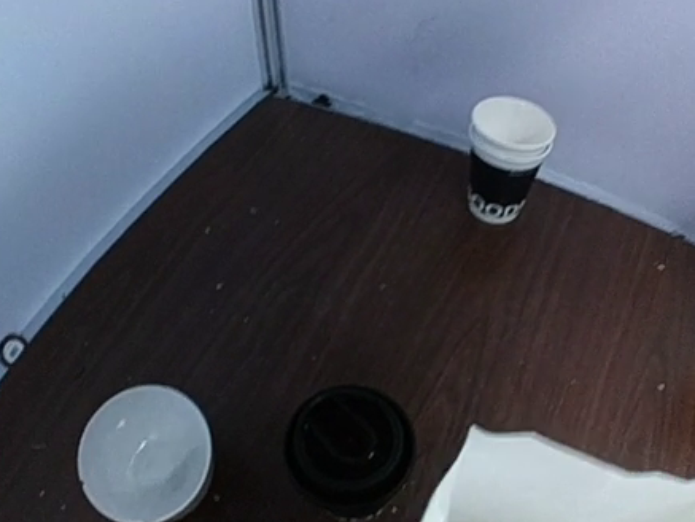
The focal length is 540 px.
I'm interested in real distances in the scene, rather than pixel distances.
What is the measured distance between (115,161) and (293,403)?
37.2cm

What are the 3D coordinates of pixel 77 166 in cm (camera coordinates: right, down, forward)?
(-31.0, -11.3, 56.0)

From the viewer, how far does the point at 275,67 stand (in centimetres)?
80.5

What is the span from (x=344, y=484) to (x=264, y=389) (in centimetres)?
19.2

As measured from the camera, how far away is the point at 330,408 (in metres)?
0.339

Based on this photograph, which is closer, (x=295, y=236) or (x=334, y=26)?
(x=295, y=236)

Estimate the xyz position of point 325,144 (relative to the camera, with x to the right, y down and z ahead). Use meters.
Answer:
(-0.031, -0.156, 0.705)

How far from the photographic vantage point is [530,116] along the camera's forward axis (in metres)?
0.536

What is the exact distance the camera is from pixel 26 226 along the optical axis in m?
0.520

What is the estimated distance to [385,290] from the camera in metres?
0.550

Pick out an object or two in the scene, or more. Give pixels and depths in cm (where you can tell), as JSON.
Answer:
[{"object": "takeout coffee", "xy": [349, 451], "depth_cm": 32.2}, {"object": "clear lid", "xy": [143, 455]}]

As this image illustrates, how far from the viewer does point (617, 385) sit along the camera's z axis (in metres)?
0.467

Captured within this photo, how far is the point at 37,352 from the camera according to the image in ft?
1.689

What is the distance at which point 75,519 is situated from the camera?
402mm

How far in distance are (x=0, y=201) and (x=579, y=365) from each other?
0.611 metres

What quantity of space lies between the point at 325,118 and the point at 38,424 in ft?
1.747

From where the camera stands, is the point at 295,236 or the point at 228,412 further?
the point at 295,236

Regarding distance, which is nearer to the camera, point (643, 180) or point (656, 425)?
point (656, 425)
